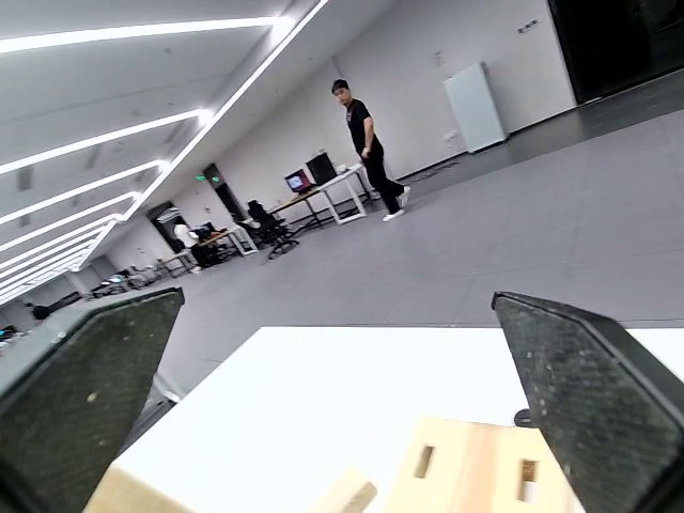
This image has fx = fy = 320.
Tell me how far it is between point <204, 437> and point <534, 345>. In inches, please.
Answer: 22.7
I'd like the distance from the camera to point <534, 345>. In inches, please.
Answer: 3.1
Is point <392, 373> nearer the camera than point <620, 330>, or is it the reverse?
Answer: point <620, 330>
